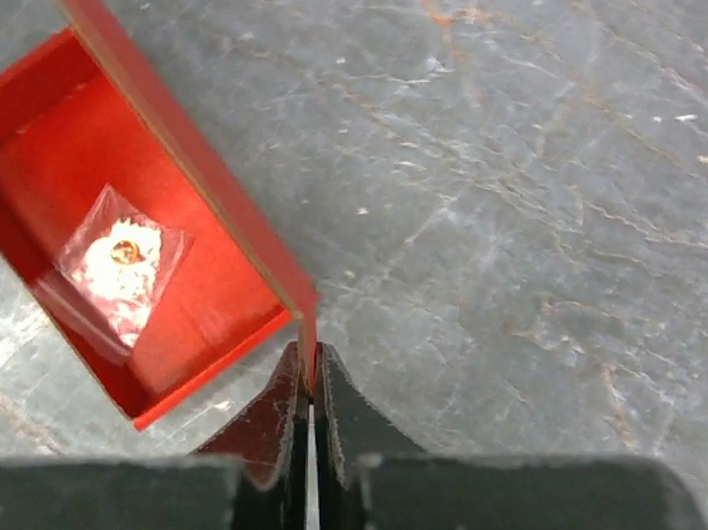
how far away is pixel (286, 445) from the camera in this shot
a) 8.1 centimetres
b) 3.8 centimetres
a)
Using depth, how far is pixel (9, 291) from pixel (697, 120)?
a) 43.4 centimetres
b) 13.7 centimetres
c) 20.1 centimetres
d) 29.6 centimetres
d)
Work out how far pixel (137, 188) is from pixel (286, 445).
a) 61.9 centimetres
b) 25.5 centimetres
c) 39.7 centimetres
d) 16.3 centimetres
d)
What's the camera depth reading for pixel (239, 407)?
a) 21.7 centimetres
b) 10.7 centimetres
a)
